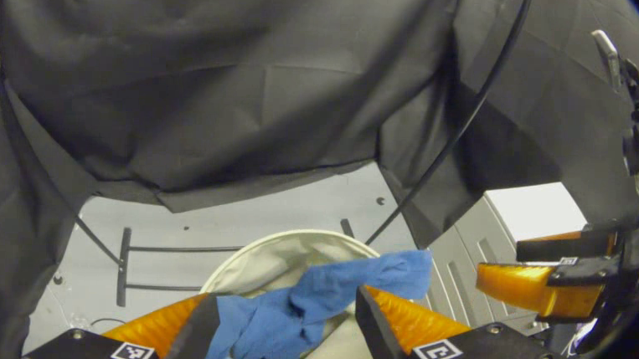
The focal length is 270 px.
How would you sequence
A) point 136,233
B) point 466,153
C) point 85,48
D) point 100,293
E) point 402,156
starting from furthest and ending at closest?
1. point 402,156
2. point 466,153
3. point 136,233
4. point 100,293
5. point 85,48

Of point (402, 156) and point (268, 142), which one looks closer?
point (268, 142)

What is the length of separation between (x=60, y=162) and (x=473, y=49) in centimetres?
167.4

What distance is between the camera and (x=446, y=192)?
1145 millimetres

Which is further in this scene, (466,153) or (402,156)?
(402,156)

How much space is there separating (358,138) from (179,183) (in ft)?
2.579

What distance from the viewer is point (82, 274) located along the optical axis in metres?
0.622

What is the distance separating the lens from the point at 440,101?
3.617 feet

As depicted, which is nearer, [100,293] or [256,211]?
[100,293]

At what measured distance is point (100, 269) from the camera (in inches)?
26.11

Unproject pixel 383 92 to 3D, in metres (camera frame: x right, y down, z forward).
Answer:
(0.269, -0.392, 1.007)

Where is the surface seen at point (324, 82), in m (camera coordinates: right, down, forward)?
(0.025, -0.385, 0.882)

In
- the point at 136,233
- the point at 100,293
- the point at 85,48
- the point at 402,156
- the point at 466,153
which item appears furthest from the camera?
the point at 402,156

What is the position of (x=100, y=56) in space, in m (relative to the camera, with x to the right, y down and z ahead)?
(-0.630, -0.405, 0.504)

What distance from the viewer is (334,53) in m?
0.814

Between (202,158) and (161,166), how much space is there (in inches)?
6.88

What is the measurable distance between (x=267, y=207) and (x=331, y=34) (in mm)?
779

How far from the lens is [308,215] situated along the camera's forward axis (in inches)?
42.64

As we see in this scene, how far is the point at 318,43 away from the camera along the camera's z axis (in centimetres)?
76.5

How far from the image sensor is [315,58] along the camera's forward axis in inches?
31.63

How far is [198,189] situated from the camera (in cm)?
102.0

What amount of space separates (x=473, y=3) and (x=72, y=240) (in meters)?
1.894

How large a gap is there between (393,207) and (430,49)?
807 mm
